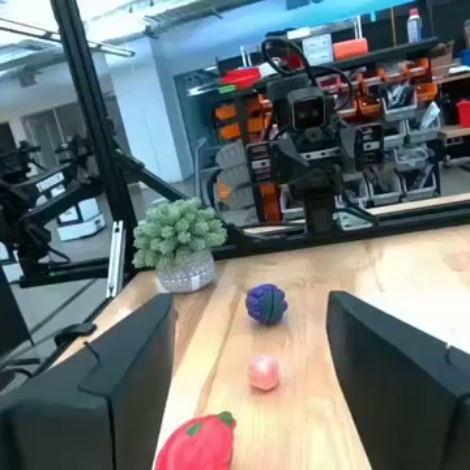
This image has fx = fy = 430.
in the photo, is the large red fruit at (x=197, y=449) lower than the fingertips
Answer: Yes.
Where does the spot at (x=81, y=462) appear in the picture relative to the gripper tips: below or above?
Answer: The spot at (x=81, y=462) appears below the gripper tips in the picture.
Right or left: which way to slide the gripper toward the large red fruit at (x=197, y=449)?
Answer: Confirmed: left.
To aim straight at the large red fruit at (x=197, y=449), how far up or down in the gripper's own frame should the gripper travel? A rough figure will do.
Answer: It's 182 mm down.
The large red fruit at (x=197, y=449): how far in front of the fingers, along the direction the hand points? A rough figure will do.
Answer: 125 mm ahead.
